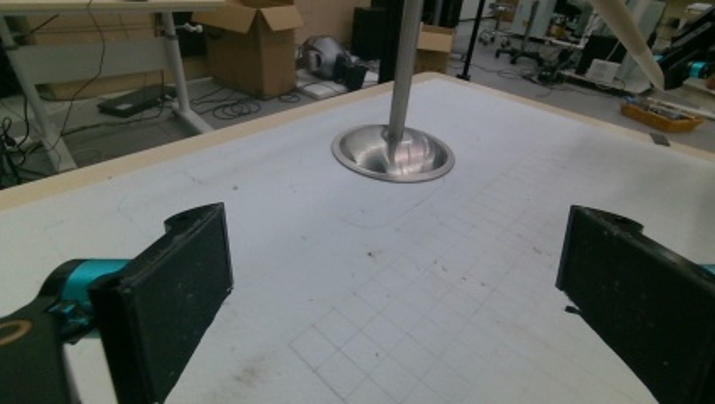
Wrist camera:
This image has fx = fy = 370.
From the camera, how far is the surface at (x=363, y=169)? Roughly 0.403 m
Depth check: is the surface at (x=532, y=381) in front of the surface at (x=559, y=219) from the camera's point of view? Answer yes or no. Yes
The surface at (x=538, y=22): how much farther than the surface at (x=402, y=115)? Roughly 3.250 m
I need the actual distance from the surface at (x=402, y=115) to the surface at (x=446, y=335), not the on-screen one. Roughly 0.261 m
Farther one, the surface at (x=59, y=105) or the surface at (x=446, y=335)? The surface at (x=59, y=105)
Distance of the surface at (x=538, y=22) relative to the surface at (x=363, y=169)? Roughly 4.142 m
